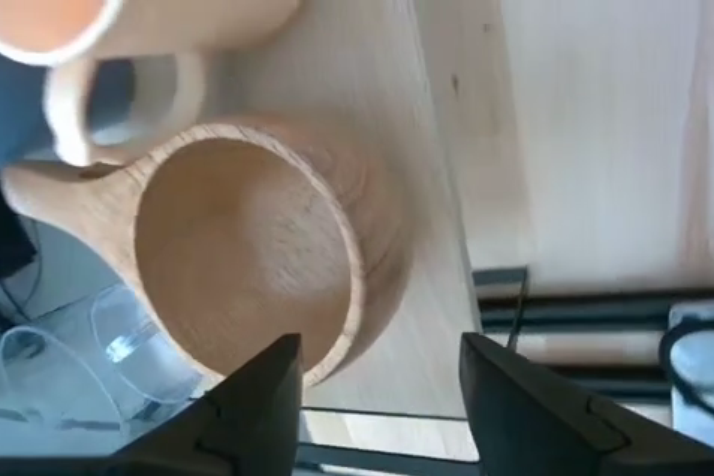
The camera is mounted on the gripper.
Determine the lateral and vertical displacement of the end effector required to align it with the tan mug @ (x=60, y=47) in the tool frame. (Unit: cm)
left 7.9 cm; up 6.7 cm
How far does the arm still need to advance before the fingertips are even with the tan mug @ (x=60, y=47), in cm?
approx. 3.4 cm
